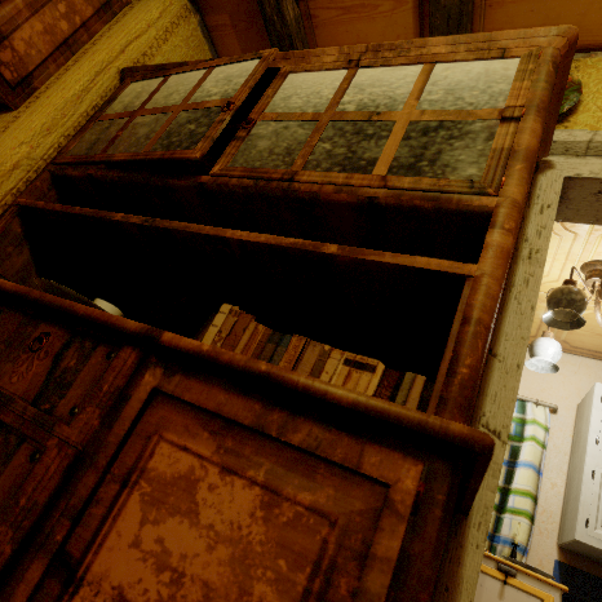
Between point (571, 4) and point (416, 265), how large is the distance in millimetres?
1627

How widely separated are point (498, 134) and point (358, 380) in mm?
718

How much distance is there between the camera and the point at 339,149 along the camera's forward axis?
1.25 m

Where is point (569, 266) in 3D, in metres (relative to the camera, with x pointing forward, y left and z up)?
(2.93, -1.82, 0.23)

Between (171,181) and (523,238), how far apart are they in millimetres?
1196

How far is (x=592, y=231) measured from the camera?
2.63 metres

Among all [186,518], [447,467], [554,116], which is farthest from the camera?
[554,116]

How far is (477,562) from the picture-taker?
956 mm

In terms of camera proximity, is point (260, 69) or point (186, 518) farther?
point (260, 69)

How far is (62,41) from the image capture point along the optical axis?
2.00 metres

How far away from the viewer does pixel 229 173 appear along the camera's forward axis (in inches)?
52.0

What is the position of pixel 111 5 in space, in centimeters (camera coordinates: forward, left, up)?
(220, 101, 156)

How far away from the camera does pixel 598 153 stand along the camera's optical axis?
151cm

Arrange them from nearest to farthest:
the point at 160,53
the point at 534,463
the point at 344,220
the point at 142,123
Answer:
1. the point at 344,220
2. the point at 142,123
3. the point at 160,53
4. the point at 534,463

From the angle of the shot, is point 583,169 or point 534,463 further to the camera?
point 534,463

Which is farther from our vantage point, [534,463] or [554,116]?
[534,463]

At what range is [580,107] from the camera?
172cm

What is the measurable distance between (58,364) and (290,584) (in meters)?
0.67

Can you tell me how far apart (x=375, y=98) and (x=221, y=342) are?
2.96 ft

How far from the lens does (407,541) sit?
1.76 ft

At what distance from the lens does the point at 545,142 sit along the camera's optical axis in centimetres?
150

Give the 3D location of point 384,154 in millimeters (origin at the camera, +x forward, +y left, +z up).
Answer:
(1177, -228, 406)

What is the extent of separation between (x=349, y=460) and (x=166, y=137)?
4.35 feet
